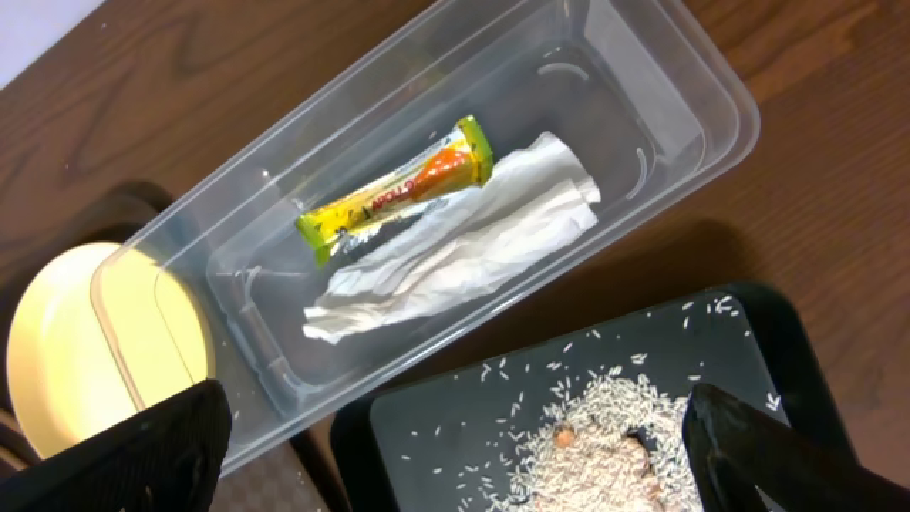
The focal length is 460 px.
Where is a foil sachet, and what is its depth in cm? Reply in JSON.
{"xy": [398, 198], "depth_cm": 29.2}
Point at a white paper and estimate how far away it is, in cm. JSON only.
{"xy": [455, 256], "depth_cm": 28.4}
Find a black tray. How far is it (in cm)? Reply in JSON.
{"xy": [752, 342], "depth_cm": 26.8}
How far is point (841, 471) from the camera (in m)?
0.061
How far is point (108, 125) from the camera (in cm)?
38.0
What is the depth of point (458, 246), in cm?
28.4
